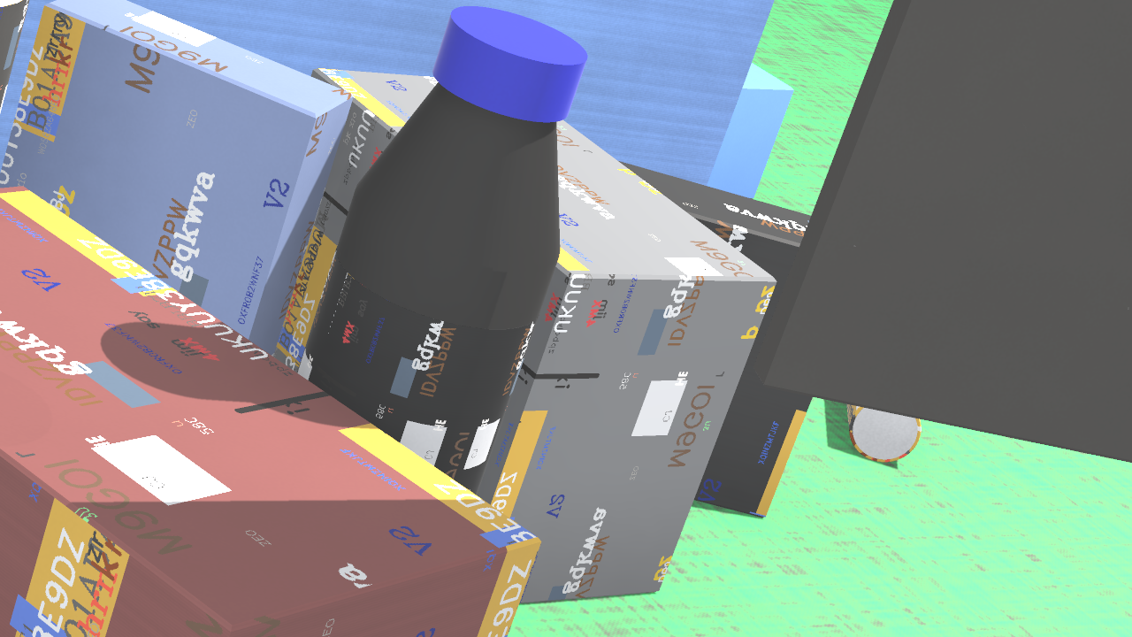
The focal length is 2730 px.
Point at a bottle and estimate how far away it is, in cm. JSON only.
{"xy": [452, 246], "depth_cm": 56.4}
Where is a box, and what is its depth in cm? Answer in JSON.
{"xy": [179, 153], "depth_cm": 65.4}
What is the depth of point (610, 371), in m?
0.630
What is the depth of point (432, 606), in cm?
53.0
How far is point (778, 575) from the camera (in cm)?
71.2
